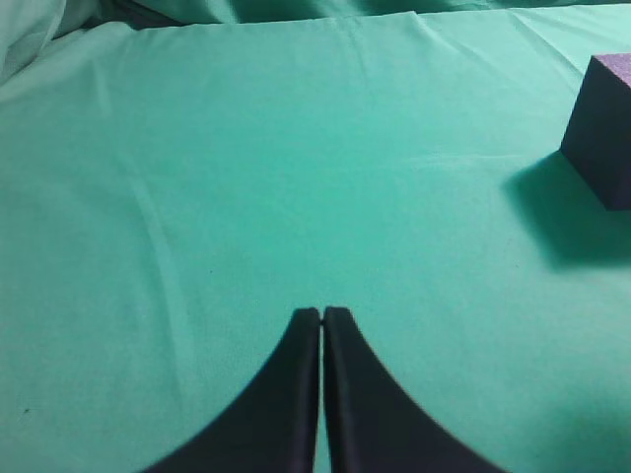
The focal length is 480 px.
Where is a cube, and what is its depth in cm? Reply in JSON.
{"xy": [603, 133], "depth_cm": 32.7}
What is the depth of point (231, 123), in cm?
44.4
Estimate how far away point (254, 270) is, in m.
0.308
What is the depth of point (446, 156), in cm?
38.7
